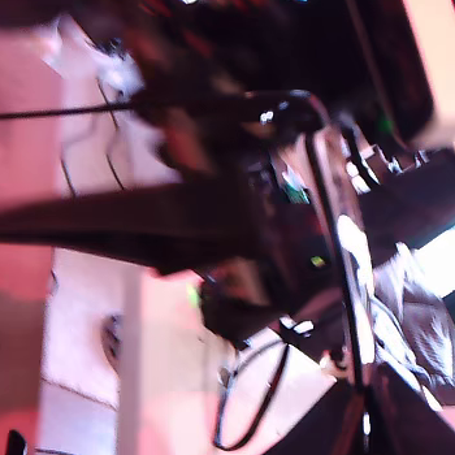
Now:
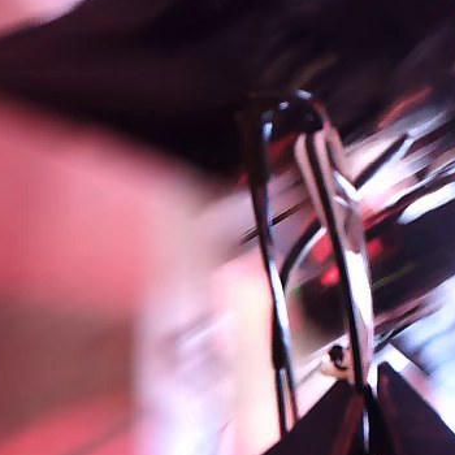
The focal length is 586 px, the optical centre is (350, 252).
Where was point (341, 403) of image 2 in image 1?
on the gripper
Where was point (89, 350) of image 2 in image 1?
out of view
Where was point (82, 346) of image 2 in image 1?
out of view
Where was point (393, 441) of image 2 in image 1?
on the gripper
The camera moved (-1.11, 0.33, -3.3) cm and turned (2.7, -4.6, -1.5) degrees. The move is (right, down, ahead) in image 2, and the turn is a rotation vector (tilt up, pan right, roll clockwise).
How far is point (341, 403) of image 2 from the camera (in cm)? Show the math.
Match in image 1: it moves with the camera, so can't triangulate
Depth by eye ≈ 10.9 cm
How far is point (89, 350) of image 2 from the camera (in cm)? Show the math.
Match in image 1: out of view, so can't triangulate
Depth by eye ≈ 34.4 cm
